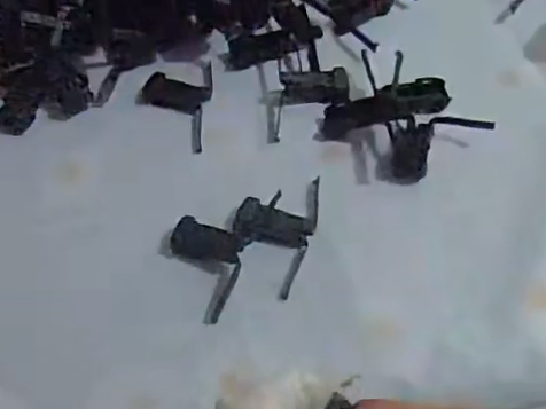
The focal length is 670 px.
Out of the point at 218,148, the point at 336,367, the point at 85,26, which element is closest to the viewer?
the point at 336,367

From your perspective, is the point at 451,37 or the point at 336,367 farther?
the point at 451,37

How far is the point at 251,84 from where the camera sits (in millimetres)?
474

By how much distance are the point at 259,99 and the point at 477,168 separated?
150 millimetres

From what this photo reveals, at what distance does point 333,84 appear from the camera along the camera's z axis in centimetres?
46.3

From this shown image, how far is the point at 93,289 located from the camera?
378mm

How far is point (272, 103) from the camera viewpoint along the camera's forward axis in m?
0.462

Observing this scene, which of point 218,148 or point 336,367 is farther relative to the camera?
point 218,148

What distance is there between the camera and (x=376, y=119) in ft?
1.459

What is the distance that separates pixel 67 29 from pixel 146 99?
82 millimetres

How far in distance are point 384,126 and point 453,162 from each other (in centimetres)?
4.9

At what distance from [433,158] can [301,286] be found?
0.121 m

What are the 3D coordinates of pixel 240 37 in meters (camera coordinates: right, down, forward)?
(-0.026, -0.124, 0.499)

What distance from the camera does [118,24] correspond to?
1.615 feet

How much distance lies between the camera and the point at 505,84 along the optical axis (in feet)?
1.533

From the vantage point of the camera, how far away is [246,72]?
48.2 centimetres

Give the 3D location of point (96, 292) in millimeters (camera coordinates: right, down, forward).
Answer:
(-101, 50, 377)

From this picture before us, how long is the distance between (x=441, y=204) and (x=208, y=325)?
15.6 cm

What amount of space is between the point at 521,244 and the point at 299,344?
140 millimetres

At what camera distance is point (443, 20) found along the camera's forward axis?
0.507 meters

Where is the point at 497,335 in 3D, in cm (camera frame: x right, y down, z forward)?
(11.6, 6.9, 36.2)

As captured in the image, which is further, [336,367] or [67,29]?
[67,29]

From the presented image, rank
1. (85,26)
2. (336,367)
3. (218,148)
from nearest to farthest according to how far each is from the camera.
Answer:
(336,367)
(218,148)
(85,26)
